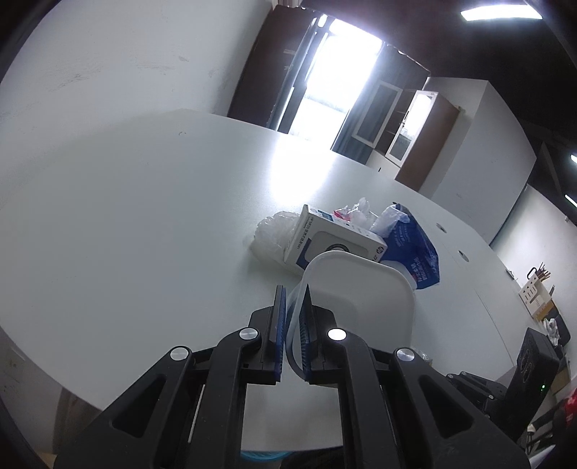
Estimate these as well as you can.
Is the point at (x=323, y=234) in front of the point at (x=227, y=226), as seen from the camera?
Yes
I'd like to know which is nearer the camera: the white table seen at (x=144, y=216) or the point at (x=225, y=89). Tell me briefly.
I'd say the white table seen at (x=144, y=216).
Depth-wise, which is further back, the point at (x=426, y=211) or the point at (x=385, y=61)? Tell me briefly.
the point at (x=385, y=61)
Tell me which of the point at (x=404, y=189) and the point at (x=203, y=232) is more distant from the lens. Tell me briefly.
The point at (x=404, y=189) lies farther out.
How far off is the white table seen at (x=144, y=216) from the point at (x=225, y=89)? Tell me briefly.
It's about 186.9 cm.
